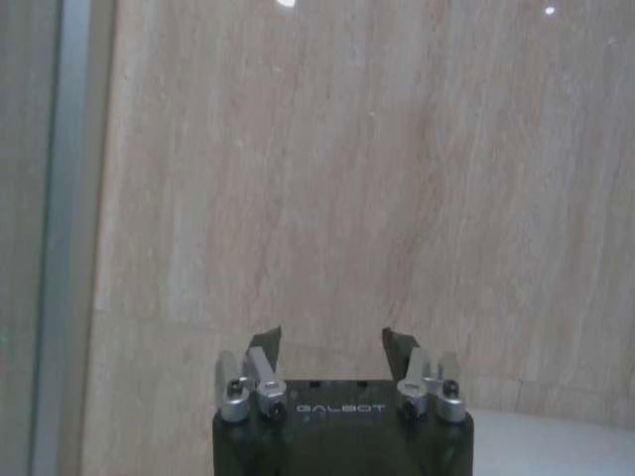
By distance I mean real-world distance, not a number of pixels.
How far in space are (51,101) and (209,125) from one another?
0.449 feet

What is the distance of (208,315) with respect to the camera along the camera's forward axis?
37.1cm

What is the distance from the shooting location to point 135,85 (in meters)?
0.338

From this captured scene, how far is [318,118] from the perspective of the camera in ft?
1.215

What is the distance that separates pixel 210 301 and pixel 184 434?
0.412ft

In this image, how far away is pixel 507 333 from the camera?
17.82 inches

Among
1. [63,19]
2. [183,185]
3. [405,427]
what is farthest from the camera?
[183,185]

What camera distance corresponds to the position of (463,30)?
1.254 feet

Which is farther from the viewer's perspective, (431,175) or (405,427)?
(431,175)

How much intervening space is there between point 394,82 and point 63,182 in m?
0.342

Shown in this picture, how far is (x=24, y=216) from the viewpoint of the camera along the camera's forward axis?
0.292 meters

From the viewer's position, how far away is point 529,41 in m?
0.399

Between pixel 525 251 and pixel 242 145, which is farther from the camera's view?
pixel 525 251

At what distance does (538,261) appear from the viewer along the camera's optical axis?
445 millimetres

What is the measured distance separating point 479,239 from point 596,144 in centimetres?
19.1

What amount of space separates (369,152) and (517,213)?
0.715 ft

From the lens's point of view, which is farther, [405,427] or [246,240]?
[246,240]

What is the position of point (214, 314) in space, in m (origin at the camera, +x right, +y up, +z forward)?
(-0.122, -0.061, 0.373)

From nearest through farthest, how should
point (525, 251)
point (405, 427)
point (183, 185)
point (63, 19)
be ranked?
point (405, 427) < point (63, 19) < point (183, 185) < point (525, 251)

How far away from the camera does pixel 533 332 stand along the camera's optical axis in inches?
18.08

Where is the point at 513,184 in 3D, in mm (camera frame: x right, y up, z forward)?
(255, 59, 422)

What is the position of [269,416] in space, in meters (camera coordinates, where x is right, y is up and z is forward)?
(-0.018, -0.046, 0.114)

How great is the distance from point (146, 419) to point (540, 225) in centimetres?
53.6
